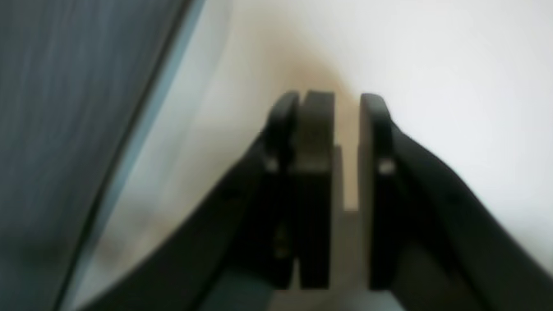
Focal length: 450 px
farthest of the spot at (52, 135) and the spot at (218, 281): spot at (52, 135)
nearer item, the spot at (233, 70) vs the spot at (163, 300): spot at (163, 300)
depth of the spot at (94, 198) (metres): 0.176
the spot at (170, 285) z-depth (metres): 0.065
